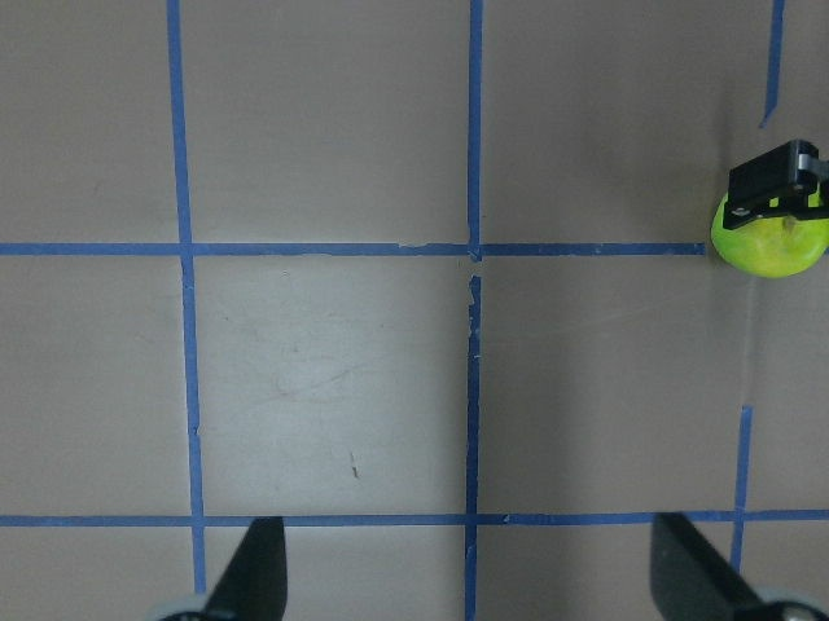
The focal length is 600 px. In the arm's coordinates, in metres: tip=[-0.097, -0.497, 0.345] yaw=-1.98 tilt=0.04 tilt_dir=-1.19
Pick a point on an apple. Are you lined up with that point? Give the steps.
Apple: pixel (772, 246)
Where the gripper would land: (424, 345)
Offset right in the picture ≈ 0.255 m
Offset up in the picture ≈ 0.076 m
Picture right, in the arm's axes = (cos(yaw), sin(yaw)) = (cos(-1.98), sin(-1.98)) = (-0.398, -0.917)
Picture up, in the arm's axes = (-sin(yaw), cos(yaw)) = (0.917, -0.398)
Move = offset right × picture right + offset up × picture up = 0.255 × (-0.398, -0.917) + 0.076 × (0.917, -0.398) = (-0.032, -0.264) m
Goal = tip + move = (-0.097, -0.497) + (-0.032, -0.264) = (-0.129, -0.761) m
Length of the move = √((-0.032)² + (-0.264)²) = 0.266 m
Lined up (within 0.02 m)? 0.266 ≥ 0.02, so no
